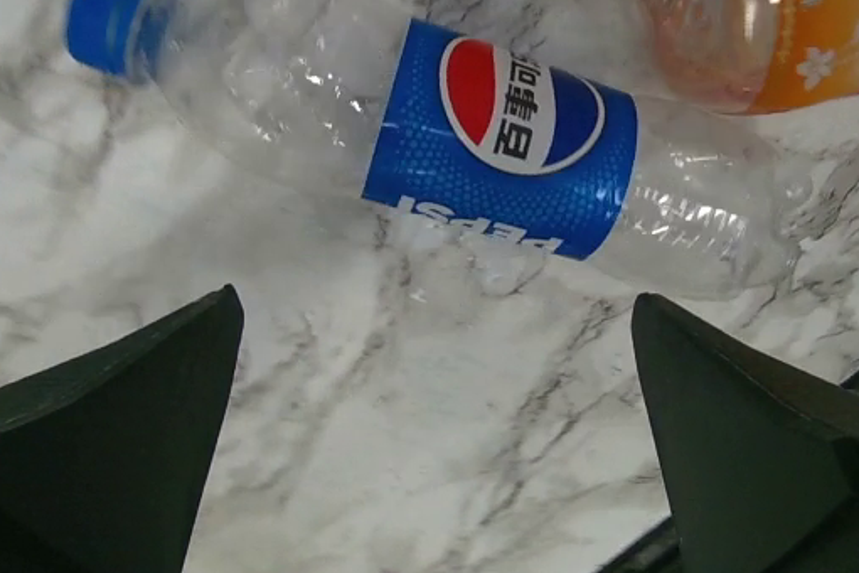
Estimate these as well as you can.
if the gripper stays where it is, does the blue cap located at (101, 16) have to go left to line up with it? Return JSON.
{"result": false}

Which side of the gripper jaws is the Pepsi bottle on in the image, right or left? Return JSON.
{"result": "left"}

